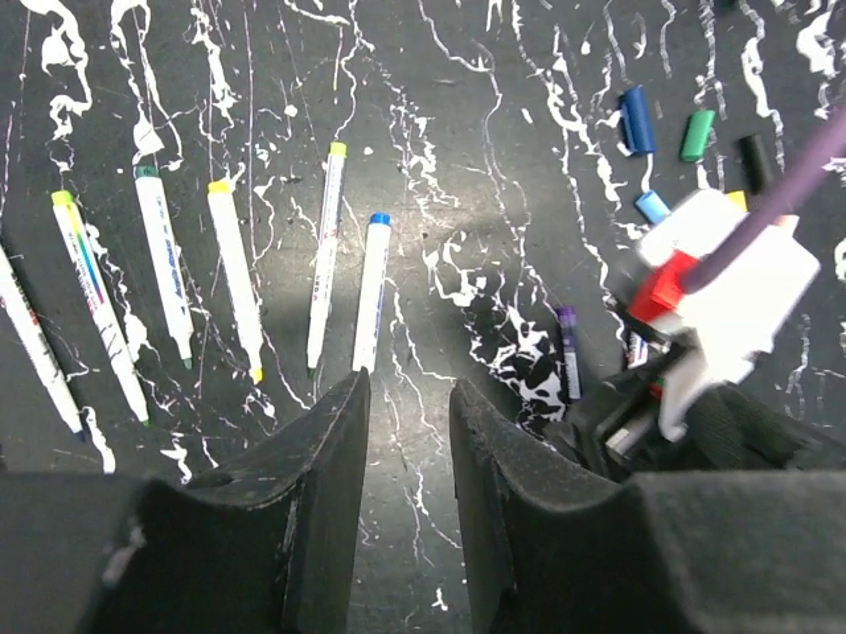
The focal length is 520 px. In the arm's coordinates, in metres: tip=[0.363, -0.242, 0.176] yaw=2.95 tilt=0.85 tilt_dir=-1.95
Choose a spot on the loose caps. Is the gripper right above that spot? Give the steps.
Loose caps: at (637, 119)
Where the gripper would land: (357, 342)
Error right in the image ≈ 0.174 m
Error up in the image ≈ 0.139 m
Image right, in the arm's axes = (cos(yaw), sin(yaw)) = (cos(2.95), sin(2.95)) = (-0.982, 0.190)
Image up, in the arm's axes = (-sin(yaw), cos(yaw)) = (-0.190, -0.982)
Move = error right × image right + error up × image up = 0.174 × (-0.982, 0.190) + 0.139 × (-0.190, -0.982) = (-0.197, -0.103) m
Target = tip + move = (0.363, -0.242) + (-0.197, -0.103) = (0.166, -0.345) m
Length of the move = √((-0.197)² + (-0.103)²) = 0.222 m
Lined up (within 0.02 m)? 0.222 ≥ 0.02, so no
